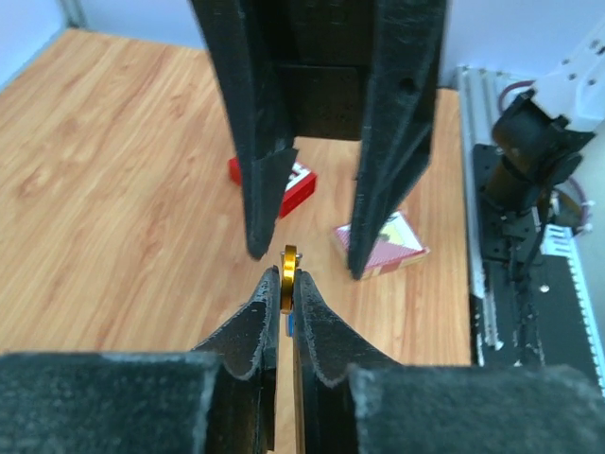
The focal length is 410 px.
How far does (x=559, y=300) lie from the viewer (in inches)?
18.08

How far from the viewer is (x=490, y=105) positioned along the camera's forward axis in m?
0.670

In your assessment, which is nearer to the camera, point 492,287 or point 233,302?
point 233,302

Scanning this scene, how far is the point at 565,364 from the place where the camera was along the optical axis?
41.6 centimetres

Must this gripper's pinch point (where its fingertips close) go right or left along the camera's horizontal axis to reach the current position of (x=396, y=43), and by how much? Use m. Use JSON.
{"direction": "right", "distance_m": 0.038}

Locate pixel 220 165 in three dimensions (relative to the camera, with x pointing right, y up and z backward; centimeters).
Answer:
(-11.1, 8.2, -55.3)

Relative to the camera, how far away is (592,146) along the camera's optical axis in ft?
2.055

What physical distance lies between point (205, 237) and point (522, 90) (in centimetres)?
59.0

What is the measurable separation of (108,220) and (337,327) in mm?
463

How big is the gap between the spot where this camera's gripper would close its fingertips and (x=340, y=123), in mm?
99

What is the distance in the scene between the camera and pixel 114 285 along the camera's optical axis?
43.7cm

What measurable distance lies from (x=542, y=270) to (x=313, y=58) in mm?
426

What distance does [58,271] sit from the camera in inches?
17.37

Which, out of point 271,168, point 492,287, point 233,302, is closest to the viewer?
point 271,168

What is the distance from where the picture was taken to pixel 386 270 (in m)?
0.465

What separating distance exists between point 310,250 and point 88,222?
0.268 m

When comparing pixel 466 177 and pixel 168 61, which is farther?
pixel 168 61

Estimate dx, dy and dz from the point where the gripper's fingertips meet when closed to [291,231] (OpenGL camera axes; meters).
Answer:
(-0.008, 0.014, -0.346)

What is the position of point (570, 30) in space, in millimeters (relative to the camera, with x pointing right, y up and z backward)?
(426, 312, -658)

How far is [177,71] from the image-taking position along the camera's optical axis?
0.674 meters

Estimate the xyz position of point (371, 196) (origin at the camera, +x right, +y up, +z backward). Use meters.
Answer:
(0.028, 0.012, -0.165)

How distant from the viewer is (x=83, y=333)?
0.403 m

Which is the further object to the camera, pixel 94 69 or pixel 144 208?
pixel 94 69

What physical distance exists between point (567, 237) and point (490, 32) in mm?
374

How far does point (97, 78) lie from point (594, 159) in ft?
2.537

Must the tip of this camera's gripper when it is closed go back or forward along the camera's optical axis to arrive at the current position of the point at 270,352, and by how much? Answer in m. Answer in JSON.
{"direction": "back", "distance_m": 0.072}

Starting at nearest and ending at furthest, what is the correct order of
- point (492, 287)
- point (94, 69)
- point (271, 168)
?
point (271, 168) < point (492, 287) < point (94, 69)
